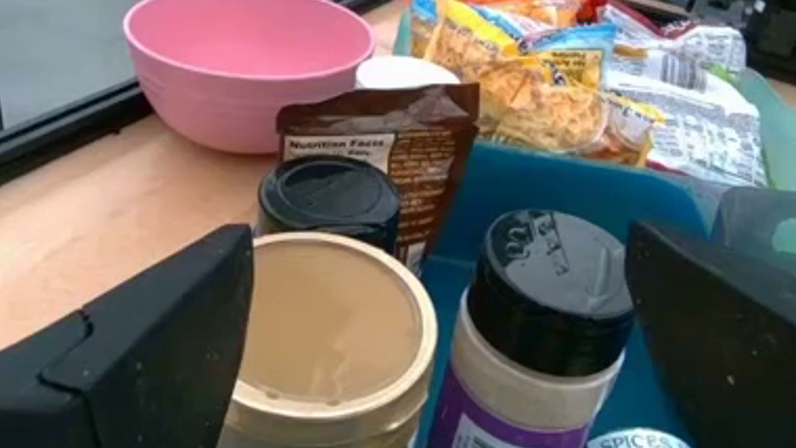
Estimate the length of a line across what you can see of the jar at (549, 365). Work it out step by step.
Real span ~ 4.3 cm
Endpoints: (453, 341), (612, 381)
Apparent span = sqrt((612 - 453)**2 + (381 - 341)**2) = 164 px
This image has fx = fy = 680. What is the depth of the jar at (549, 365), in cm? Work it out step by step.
Depth = focal length * real span / apparent span = 680 * 4.3 / 164 = 17.8 cm
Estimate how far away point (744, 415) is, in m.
0.08
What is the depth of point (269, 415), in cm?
14.4
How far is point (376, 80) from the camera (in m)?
0.28
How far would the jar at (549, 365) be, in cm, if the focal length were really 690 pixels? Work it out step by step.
Depth = focal length * real span / apparent span = 690 * 4.3 / 164 = 18.1 cm
